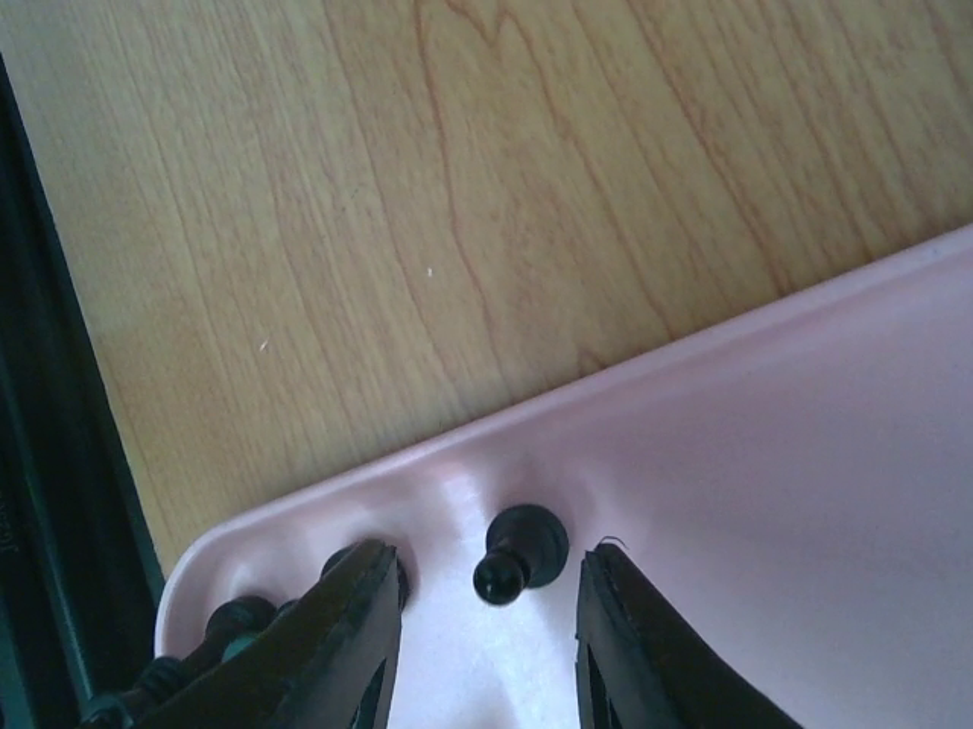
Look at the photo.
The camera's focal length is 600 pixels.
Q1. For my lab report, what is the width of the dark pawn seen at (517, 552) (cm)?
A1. About 1.5 cm.

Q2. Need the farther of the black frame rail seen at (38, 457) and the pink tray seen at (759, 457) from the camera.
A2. The black frame rail.

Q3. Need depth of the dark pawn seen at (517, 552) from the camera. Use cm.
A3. About 10.3 cm.

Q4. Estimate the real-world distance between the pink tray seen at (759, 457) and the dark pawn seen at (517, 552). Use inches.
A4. About 1.7 in.

